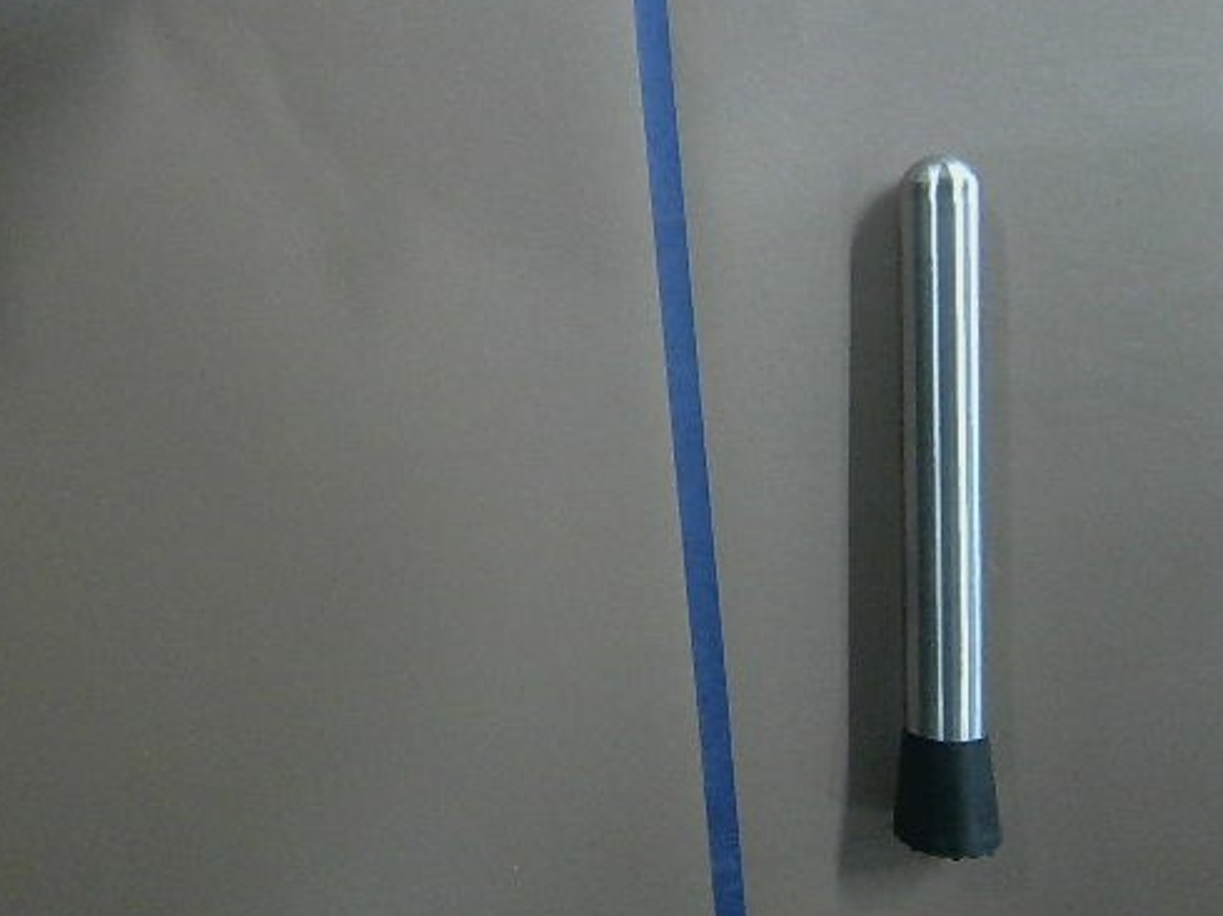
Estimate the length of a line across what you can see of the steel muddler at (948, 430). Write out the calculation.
Physical size ≈ 20.8 cm
Edge pixels: (948, 158), (948, 857)
Apparent size = 857 - 158 = 699 px
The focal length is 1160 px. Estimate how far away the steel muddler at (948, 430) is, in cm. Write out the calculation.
Distance = focal length · physical size / apparent size = 1160 · 20.8 / 699 = 34.5 cm
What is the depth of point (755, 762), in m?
0.368
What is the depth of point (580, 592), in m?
0.361
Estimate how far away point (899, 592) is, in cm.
36.6
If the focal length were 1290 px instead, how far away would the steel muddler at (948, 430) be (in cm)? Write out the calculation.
Distance = focal length · physical size / apparent size = 1290 · 20.8 / 699 = 38.4 cm
